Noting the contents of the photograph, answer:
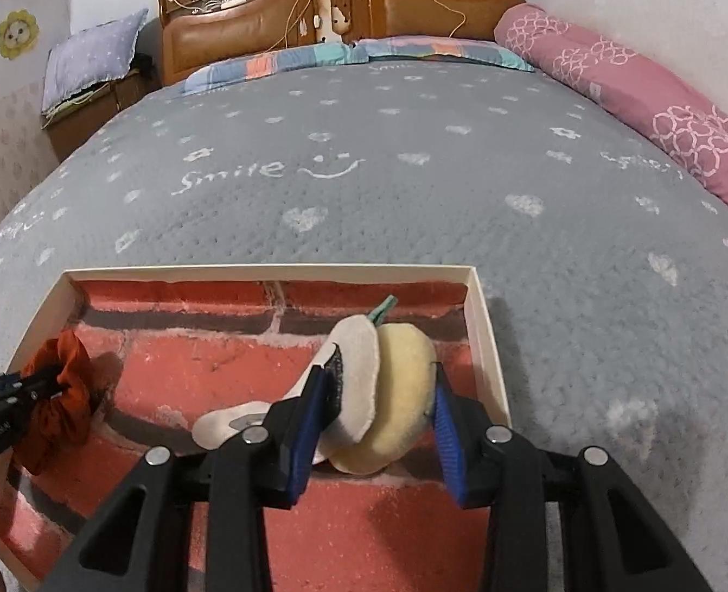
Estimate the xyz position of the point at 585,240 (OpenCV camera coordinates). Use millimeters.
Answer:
(189, -46, 238)

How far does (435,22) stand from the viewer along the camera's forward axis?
1.061 meters

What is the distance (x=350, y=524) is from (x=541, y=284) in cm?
19.0

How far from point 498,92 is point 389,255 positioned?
63.6cm

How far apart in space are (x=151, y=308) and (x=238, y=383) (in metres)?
0.104

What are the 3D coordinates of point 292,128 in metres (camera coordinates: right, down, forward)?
(-0.112, -0.258, 0.464)

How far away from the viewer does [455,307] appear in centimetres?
19.7

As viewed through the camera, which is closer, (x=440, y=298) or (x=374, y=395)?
(x=374, y=395)

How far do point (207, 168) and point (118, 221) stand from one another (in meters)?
0.140

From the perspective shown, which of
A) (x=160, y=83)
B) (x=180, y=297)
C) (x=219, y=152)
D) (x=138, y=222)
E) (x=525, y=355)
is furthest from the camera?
(x=160, y=83)

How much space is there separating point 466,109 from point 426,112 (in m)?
0.078

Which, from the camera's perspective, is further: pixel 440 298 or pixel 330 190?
pixel 330 190

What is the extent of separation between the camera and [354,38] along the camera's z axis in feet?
3.734

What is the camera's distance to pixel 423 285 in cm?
18.9

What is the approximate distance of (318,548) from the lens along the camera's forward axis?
0.374ft

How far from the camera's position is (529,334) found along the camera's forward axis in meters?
0.183

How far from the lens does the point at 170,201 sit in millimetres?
336

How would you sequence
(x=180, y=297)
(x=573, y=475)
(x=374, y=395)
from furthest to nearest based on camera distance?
(x=180, y=297) → (x=374, y=395) → (x=573, y=475)

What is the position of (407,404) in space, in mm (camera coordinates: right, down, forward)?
(14, 35, 104)

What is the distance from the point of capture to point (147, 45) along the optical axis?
1065 millimetres

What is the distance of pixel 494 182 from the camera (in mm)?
308

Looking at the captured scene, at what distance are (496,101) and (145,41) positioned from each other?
1.728 metres

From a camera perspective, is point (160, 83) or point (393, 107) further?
point (160, 83)
